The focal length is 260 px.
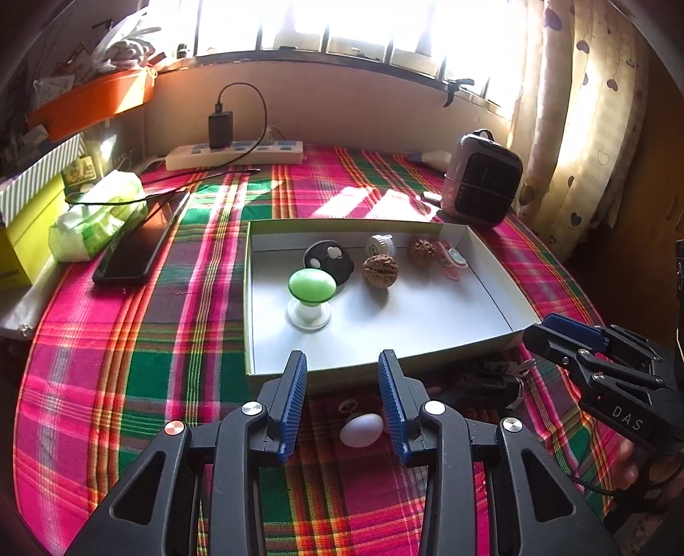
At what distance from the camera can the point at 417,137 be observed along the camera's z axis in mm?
541

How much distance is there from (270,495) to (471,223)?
1.350 feet

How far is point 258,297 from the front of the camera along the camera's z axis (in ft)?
0.666

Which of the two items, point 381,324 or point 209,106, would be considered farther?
point 209,106

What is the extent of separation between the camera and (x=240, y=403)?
0.482ft

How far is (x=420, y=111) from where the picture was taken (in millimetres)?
494

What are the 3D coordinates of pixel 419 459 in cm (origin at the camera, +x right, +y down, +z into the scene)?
(2.2, 4.9, 6.3)

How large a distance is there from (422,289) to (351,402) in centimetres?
13.5

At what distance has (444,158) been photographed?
0.503 metres

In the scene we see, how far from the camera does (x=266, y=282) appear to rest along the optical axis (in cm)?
21.6

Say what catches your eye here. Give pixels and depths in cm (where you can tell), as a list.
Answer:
- small white jar (380, 244): 23.7 cm
- black disc (328, 258): 21.7 cm
- tissue pack (98, 218)
- shallow white tray (427, 312): 22.4 cm
- dark phone (137, 248): 21.3 cm

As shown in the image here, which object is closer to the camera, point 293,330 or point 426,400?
point 426,400

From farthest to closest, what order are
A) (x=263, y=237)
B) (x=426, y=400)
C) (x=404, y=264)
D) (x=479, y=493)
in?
(x=404, y=264) → (x=263, y=237) → (x=479, y=493) → (x=426, y=400)

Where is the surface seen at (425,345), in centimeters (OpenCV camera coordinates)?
(6.6, 4.3, 19.8)

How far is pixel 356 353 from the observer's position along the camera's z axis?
18.5 centimetres

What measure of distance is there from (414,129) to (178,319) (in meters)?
0.613

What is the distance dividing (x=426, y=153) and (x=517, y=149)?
231mm

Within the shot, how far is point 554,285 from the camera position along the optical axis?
0.306 m
